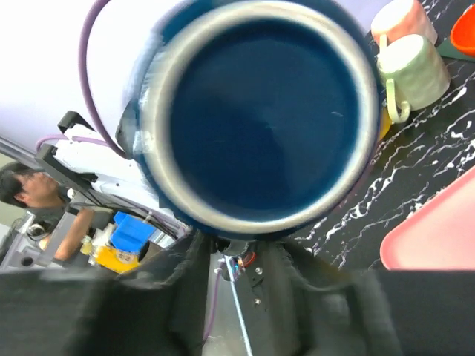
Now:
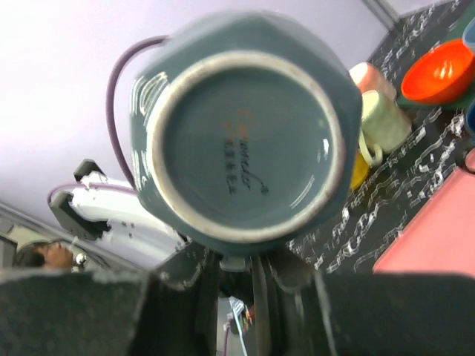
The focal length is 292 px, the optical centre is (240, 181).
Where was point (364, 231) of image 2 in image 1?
[376, 196]
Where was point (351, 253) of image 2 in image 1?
[359, 216]
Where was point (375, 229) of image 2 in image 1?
[389, 195]
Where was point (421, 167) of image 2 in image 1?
[454, 134]
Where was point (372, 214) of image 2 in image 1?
[389, 180]
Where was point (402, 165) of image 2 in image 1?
[431, 130]
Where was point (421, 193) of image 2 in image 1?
[450, 165]
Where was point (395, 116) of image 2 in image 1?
[436, 69]
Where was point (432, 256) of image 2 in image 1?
[452, 236]
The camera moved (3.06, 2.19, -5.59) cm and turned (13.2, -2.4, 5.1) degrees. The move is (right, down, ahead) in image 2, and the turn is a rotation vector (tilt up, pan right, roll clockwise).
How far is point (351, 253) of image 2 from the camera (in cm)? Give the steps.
Same point in image 1: (359, 216)
Lens distortion: small
Corrected for the turn = (359, 216) rotated by (-13.2, 2.4, -5.1) degrees = (386, 276)
Disparity in x = 386 - 351 = 35 px
Pixels from centre = 386 - 240 = 146 px
Depth = (focal length · move right - pixels from centre · move ahead) / disparity = (292 · 3.06 - 146 · (-5.59)) / 35 = (893.52 - (-816.14)) / 35 = 1709.66 / 35 = 48.8 cm
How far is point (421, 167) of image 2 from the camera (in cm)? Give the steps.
Same point in image 1: (454, 134)
Lens distortion: small
Corrected for the turn = (454, 134) rotated by (-13.2, 2.4, -5.1) degrees = (467, 182)
Disparity in x = 467 - 421 = 46 px
Pixels from centre = 467 - 240 = 227 px
Depth = (focal length · move right - pixels from centre · move ahead) / disparity = (292 · 3.06 - 227 · (-5.59)) / 46 = (893.52 - (-1268.93)) / 46 = 2162.45 / 46 = 47.0 cm
